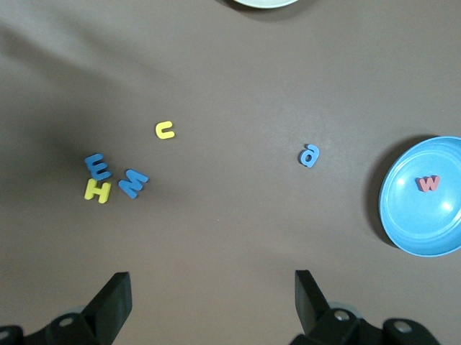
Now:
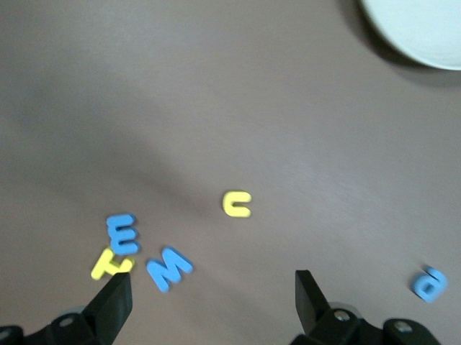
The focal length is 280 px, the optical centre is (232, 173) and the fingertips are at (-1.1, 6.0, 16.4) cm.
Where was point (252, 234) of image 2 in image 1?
[180, 148]
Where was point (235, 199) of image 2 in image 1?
[162, 127]
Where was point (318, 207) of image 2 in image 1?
[220, 120]
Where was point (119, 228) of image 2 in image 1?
[94, 163]
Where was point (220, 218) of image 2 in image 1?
[156, 142]
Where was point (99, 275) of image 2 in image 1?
[90, 197]
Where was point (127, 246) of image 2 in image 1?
[103, 174]
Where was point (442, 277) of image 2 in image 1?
[315, 148]
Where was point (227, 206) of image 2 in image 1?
[159, 133]
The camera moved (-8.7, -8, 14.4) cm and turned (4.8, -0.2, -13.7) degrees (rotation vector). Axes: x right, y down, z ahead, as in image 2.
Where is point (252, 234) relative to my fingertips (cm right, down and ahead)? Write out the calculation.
In image 1: (180, 148)
Lens distortion: small
Corrected for the turn = (180, 148) rotated by (-4.8, 0.2, 13.7) degrees = (186, 160)
Disparity in y = 160 - 234 = -74 px
Pixels from centre = 160 - 173 = -13 px
Depth = (focal length * move down - pixels from centre * move ahead) / disparity = (280 * (-8) - (-13) * 14.4) / (-74) = (-2240 - (-187.2)) / (-74) = -2052.8 / (-74) = 27.7 cm
Right of the camera = (x - centre x) * depth / focal length = (252 - 232) * 27.7 / 280 = 2.0 cm
Down from the camera = (y - centre y) * depth / focal length = (234 - 173) * 27.7 / 280 = 6.0 cm
From the fingertips = (right, down, depth) - fingertips = (2.0, 6.0, 27.7) - (-1.1, 6.0, 16.4) = (3.1, 0.0, 11.3) cm
Is that point where the fingertips would close? no
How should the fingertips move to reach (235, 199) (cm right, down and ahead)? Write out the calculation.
In image 1: (162, 127)
Lens distortion: small
Corrected for the turn = (162, 127) rotated by (-4.8, 0.2, 13.7) degrees = (174, 136)
Disparity in y = 136 - 199 = -63 px
Pixels from centre = 136 - 173 = -37 px
Depth = (focal length * move down - pixels from centre * move ahead) / disparity = (280 * (-8) - (-37) * 14.4) / (-63) = (-2240 - (-532.8)) / (-63) = -1707.2 / (-63) = 27.1 cm
Right of the camera = (x - centre x) * depth / focal length = (235 - 232) * 27.1 / 280 = 0.3 cm
Down from the camera = (y - centre y) * depth / focal length = (199 - 173) * 27.1 / 280 = 2.5 cm
From the fingertips = (right, down, depth) - fingertips = (0.3, 2.5, 27.1) - (-1.1, 6.0, 16.4) = (1.4, -3.5, 10.7) cm
Is that point where the fingertips would close? no
